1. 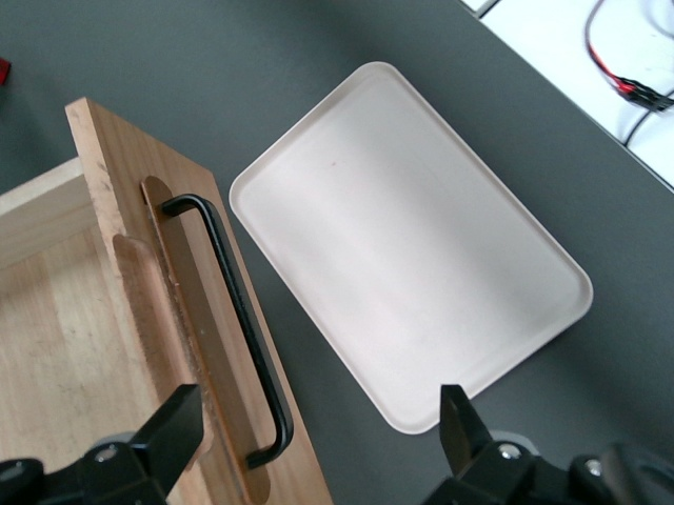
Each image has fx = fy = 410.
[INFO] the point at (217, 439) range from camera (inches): 8.4
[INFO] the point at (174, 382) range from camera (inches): 8.3
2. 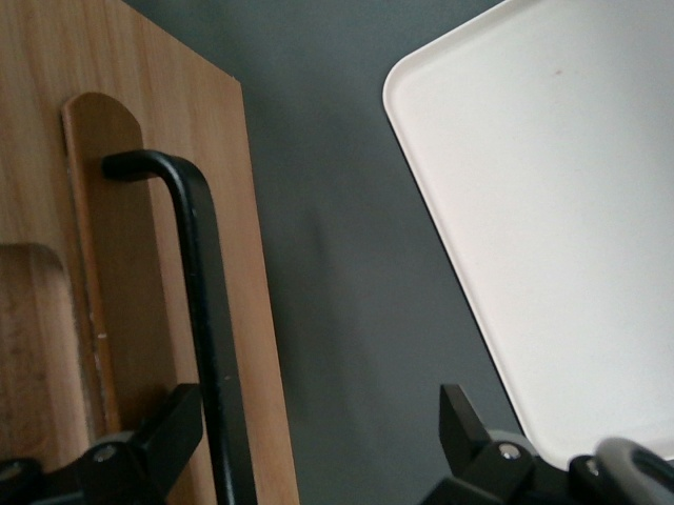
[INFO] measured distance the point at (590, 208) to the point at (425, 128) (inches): 6.0
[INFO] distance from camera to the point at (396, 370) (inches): 15.1
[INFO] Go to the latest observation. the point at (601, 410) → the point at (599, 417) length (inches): 0.2
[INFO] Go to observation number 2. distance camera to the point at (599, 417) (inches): 13.3
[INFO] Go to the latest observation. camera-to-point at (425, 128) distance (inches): 14.3
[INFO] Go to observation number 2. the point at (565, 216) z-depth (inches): 13.2
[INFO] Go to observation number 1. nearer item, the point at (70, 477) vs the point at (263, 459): point at (70, 477)
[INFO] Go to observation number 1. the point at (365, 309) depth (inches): 19.1
